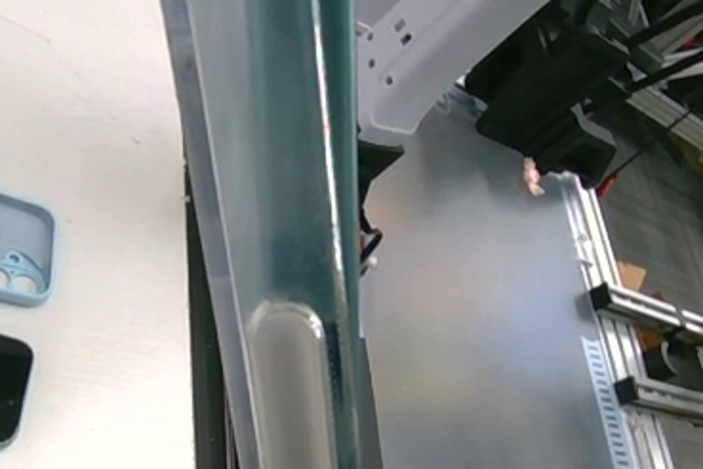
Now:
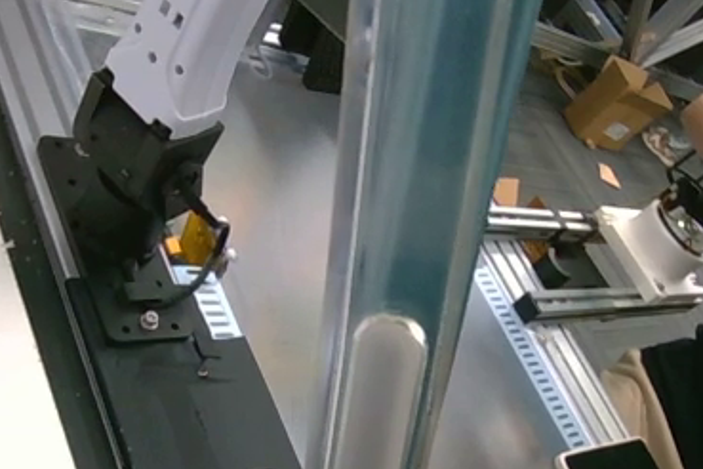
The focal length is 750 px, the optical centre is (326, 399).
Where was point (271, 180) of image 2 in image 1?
[423, 209]
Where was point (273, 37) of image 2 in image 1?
[461, 78]
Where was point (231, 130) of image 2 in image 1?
[407, 155]
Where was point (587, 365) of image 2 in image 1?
[669, 462]
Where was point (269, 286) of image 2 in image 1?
[397, 301]
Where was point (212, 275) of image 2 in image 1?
hidden
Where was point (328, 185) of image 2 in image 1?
[473, 225]
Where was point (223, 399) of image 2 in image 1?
hidden
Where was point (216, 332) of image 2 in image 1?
hidden
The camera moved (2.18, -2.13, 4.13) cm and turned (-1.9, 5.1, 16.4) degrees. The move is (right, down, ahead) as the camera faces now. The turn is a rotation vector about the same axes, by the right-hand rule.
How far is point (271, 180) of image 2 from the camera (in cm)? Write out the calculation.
In image 1: (423, 209)
Lens distortion: small
Without the rotation = (423, 209) rotated by (1.9, -5.1, -16.4) degrees = (296, 173)
Shift in x = 296 - 271 = 25 px
Pixels from centre = 296 - 326 = -30 px
Depth = (focal length * move right - pixels from centre * move ahead) / shift = (750 * 2.18 - (-30) * 4.13) / 25 = (1635 - (-123.9)) / 25 = 1758.9 / 25 = 70.4 cm
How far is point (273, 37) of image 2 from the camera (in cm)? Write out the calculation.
In image 1: (461, 78)
Lens distortion: small
Without the rotation = (461, 78) rotated by (1.9, -5.1, -16.4) degrees = (295, 35)
Shift in x = 295 - 273 = 22 px
Pixels from centre = 295 - 326 = -31 px
Depth = (focal length * move right - pixels from centre * move ahead) / shift = (750 * 2.18 - (-31) * 4.13) / 22 = (1635 - (-128.03)) / 22 = 1763.03 / 22 = 80.1 cm
